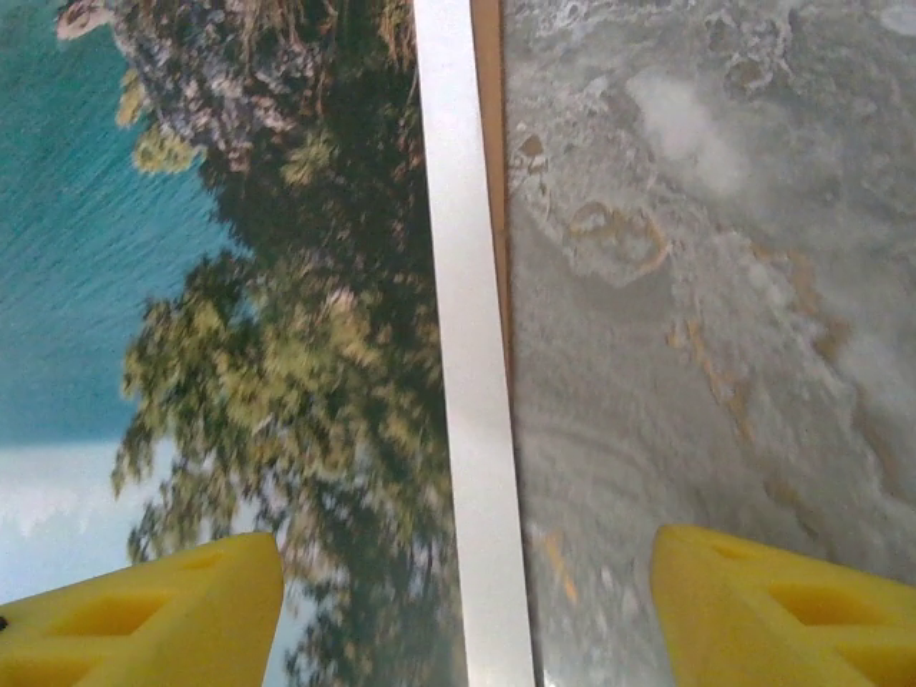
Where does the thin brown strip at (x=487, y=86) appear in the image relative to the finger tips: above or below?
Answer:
Above
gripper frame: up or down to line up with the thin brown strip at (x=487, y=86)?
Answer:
up
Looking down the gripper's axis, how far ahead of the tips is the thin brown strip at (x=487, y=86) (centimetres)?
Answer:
8.0
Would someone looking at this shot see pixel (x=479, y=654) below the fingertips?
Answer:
Yes
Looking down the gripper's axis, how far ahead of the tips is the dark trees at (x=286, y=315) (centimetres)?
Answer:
8.4
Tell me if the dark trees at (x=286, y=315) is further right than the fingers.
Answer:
No
